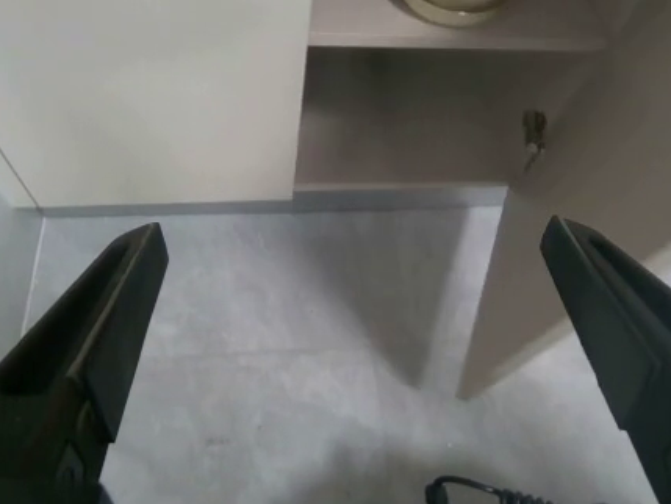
(1) I'd like the distance from the camera to the spot at pixel column 43, row 130. Don't use digits.
Solution: Sixty-two centimetres
(2) what depth is the spot at pixel column 362, row 304 at
Don't use digits.
Solution: Eighty-two centimetres
(3) Is the separation between the spot at pixel column 524, row 30 and the camera under 90 centimetres?
Solution: Yes
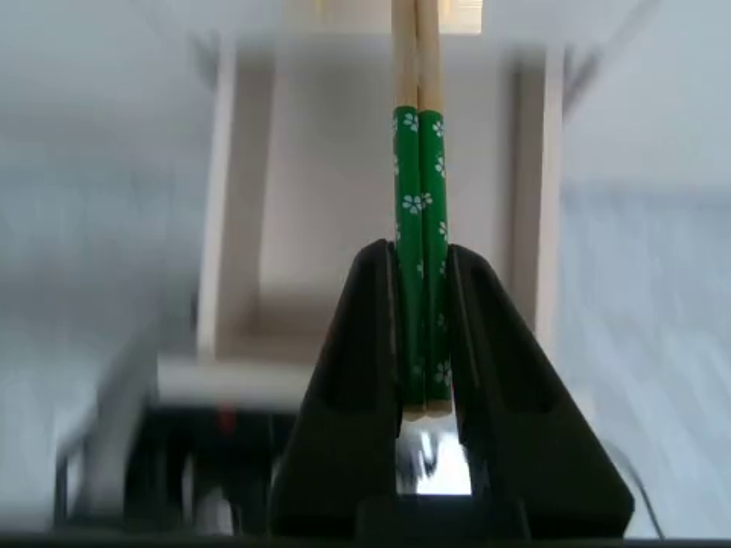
(4) I'd like the distance from the camera to the spot at pixel column 486, row 242. Don't use digits.
Solution: Fifty-six centimetres
(5) what depth is the spot at pixel column 460, row 114 at
Don't use digits.
Solution: Fifty-seven centimetres
(6) Is the separation between the spot at pixel column 58, row 226 and the camera under 50 centimetres?
Solution: No
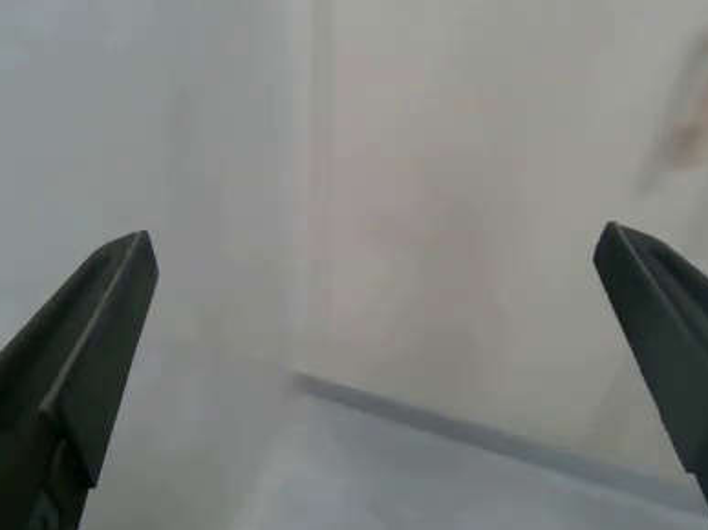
(7) I'd like the distance from the camera to the spot at pixel column 286, row 282. Don't use digits.
Solution: Seventy centimetres
(8) what depth is the spot at pixel column 617, row 474 at
Don't use digits.
Solution: Eighty centimetres
(9) Is the separation between the spot at pixel column 21, row 379 and the camera under 5.9 centimetres?
Solution: No
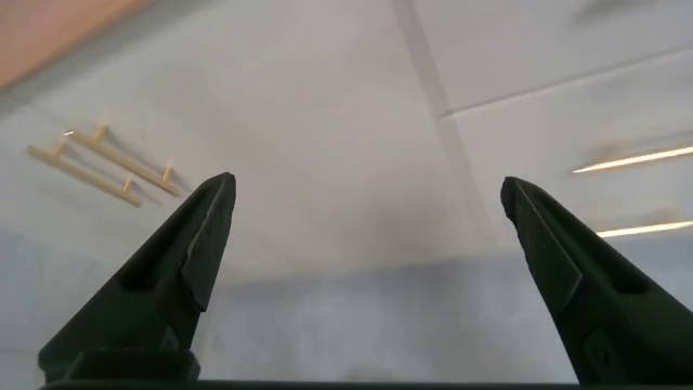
(10) I'd like the distance from the camera to the spot at pixel column 81, row 276. Don't use digits.
Solution: Seventy-two centimetres
(11) what depth is the spot at pixel column 393, row 345 at
Don't use digits.
Solution: Seventy-five centimetres
(12) Is the separation between the spot at pixel column 668, row 27 and the camera under 10 centimetres?
Solution: No
